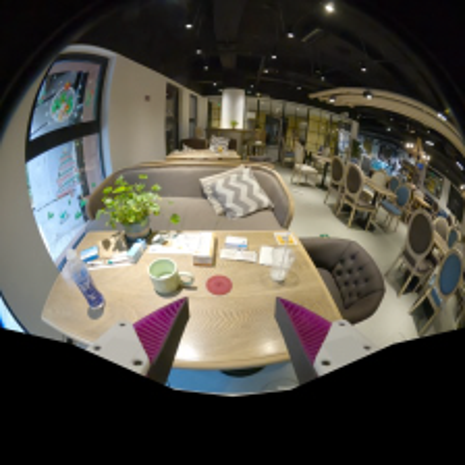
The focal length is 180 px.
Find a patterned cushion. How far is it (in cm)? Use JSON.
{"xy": [235, 192], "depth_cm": 147.2}
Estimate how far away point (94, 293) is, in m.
0.430
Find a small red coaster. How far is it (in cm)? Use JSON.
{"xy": [221, 283], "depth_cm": 62.1}
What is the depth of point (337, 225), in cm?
250.2
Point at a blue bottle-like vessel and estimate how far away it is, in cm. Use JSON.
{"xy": [90, 293], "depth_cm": 41.4}
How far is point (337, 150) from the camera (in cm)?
556.7
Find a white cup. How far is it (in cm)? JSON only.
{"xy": [279, 262], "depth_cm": 59.5}
